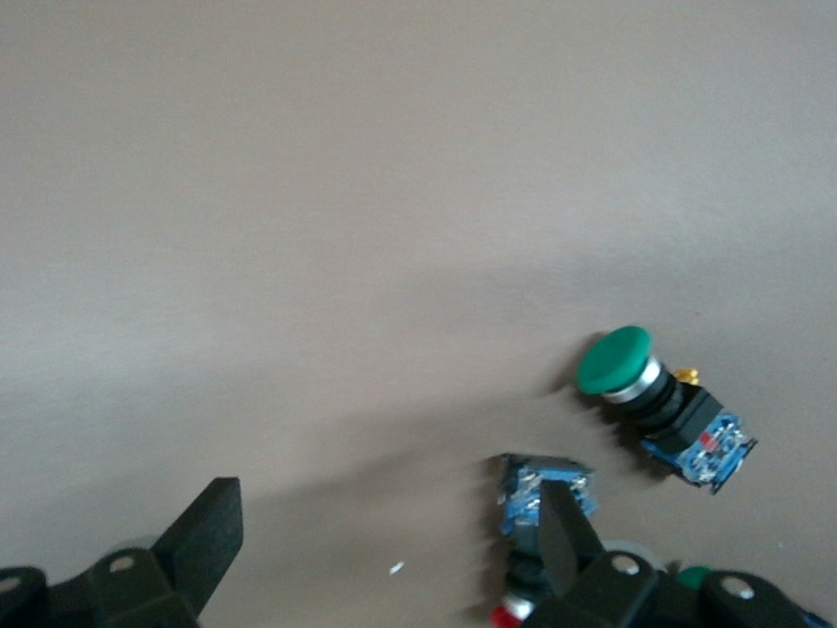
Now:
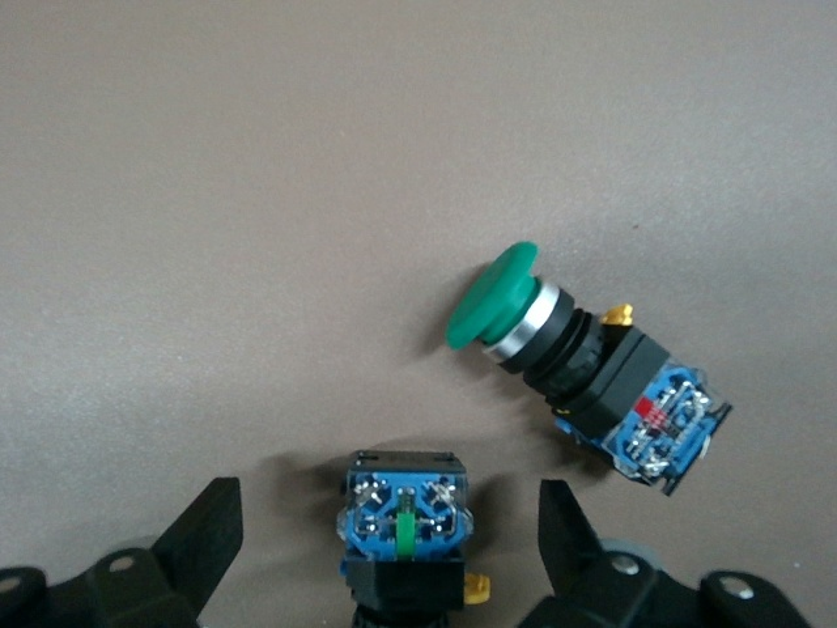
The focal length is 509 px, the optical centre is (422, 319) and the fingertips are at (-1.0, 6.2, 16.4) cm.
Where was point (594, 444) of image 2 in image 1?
[668, 459]
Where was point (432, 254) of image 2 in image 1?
[560, 327]
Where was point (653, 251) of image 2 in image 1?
[708, 331]
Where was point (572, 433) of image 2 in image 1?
[651, 451]
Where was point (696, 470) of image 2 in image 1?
[731, 480]
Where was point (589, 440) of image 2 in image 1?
[664, 457]
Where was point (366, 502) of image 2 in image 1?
[532, 487]
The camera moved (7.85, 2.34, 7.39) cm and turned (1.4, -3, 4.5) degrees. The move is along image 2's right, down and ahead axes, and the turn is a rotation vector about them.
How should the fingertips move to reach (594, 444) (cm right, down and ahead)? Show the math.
In image 1: (668, 459)
Lens distortion: small
Without the rotation = (668, 459) rotated by (-1.4, 3, -4.5) degrees = (715, 455)
Parallax in x = 715 - 594 = 121 px
Pixels from centre = 715 - 422 = 293 px
Depth = (focal length * move right - pixels from centre * move ahead) / parallax = (509 * 7.85 - 293 * 7.39) / 121 = (3995.65 - 2165.27) / 121 = 1830.38 / 121 = 15.1 cm
Right of the camera = (x - centre x) * depth / focal length = (594 - 422) * 15.1 / 509 = 5.1 cm
Down from the camera = (y - centre y) * depth / focal length = (444 - 319) * 15.1 / 509 = 3.7 cm
Offset = (right, down, depth) - fingertips = (5.1, 3.7, 15.1) - (-1.0, 6.2, 16.4) = (6.1, -2.5, -1.3) cm
If I closed now, would that point be between the fingertips? no
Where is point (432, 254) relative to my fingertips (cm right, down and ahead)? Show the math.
In image 1: (560, 327)
Lens distortion: small
Without the rotation = (560, 327) rotated by (-1.4, 3, -4.5) degrees = (590, 328)
Parallax in x = 590 - 432 = 158 px
Pixels from centre = 590 - 422 = 168 px
Depth = (focal length * move right - pixels from centre * move ahead) / parallax = (509 * 7.85 - 168 * 7.39) / 158 = (3995.65 - 1241.52) / 158 = 2754.13 / 158 = 17.4 cm
Right of the camera = (x - centre x) * depth / focal length = (432 - 422) * 17.4 / 509 = 0.3 cm
Down from the camera = (y - centre y) * depth / focal length = (254 - 319) * 17.4 / 509 = -2.2 cm
Offset = (right, down, depth) - fingertips = (0.3, -2.2, 17.4) - (-1.0, 6.2, 16.4) = (1.3, -8.4, 1.0) cm
If I closed now, would that point be between the fingertips? no
